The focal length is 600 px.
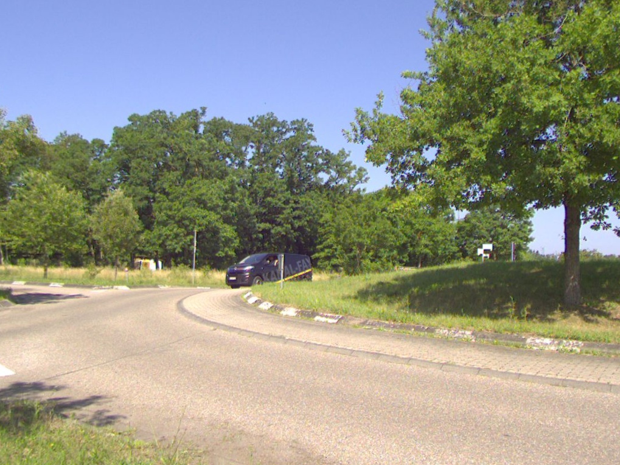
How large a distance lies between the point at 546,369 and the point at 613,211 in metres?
4.41

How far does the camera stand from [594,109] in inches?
397

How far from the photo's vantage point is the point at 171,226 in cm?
5790

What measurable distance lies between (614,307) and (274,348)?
702 cm

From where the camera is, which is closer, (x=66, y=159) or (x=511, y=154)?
(x=511, y=154)

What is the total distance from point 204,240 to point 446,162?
5105 centimetres

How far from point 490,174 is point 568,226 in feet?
10.2

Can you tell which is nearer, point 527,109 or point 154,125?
point 527,109

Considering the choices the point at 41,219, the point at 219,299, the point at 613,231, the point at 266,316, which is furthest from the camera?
the point at 41,219

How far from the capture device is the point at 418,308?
12.8 metres

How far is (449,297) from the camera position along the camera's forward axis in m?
14.1

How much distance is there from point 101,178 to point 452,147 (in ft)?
210

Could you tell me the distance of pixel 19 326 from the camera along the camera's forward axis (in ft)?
37.1

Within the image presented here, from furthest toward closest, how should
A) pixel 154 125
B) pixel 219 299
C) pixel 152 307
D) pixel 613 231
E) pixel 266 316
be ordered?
pixel 154 125
pixel 219 299
pixel 152 307
pixel 266 316
pixel 613 231

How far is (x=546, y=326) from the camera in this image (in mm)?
9929

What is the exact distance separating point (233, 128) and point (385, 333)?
225 ft

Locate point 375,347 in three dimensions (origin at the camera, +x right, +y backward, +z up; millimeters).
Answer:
(984, -9225, -1698)

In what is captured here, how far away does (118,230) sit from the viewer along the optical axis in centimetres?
3859

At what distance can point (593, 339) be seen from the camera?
9160 mm

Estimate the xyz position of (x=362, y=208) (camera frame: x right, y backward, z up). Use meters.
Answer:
(3.88, -45.94, 1.71)

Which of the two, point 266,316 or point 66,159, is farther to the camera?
point 66,159

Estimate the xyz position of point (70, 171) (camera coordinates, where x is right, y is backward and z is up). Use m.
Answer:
(-29.14, -70.87, 7.08)

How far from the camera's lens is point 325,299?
1410cm
